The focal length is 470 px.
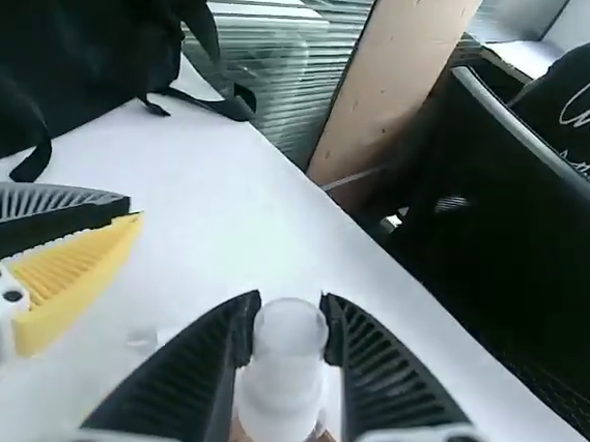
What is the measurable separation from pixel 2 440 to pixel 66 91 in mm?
363

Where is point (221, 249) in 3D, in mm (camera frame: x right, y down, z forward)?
(-75, 30, 478)

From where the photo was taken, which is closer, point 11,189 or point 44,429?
point 11,189

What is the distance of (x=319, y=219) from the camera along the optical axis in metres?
0.563

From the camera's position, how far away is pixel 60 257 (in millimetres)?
184

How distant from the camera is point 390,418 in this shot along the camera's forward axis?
0.087m

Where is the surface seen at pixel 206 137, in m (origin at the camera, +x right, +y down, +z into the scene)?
(-0.114, -0.108, 0.607)

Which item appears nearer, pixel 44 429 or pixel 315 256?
pixel 44 429

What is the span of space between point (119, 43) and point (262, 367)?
0.535 m

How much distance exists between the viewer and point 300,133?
1174 millimetres

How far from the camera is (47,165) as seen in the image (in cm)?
47.0

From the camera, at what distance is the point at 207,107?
0.648 m

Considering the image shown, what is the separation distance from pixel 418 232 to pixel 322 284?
194 millimetres

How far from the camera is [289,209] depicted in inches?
22.01

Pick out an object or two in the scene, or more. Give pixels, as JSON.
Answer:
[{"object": "clear bottle", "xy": [288, 357]}]

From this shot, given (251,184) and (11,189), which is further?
(251,184)

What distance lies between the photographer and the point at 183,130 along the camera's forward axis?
598mm

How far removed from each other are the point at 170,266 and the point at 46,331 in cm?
28.1
